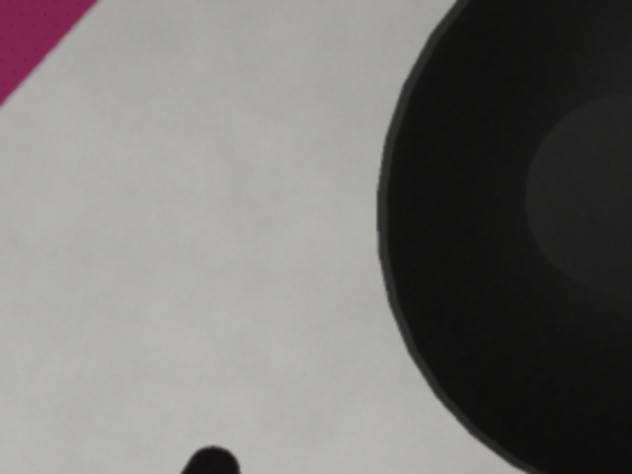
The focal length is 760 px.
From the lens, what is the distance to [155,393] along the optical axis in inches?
13.08

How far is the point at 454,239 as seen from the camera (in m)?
0.29

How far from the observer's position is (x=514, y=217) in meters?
0.30

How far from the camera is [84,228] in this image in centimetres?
32.4

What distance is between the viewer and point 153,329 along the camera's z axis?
1.076 feet

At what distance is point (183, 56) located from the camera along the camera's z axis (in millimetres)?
310

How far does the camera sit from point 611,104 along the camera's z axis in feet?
0.95
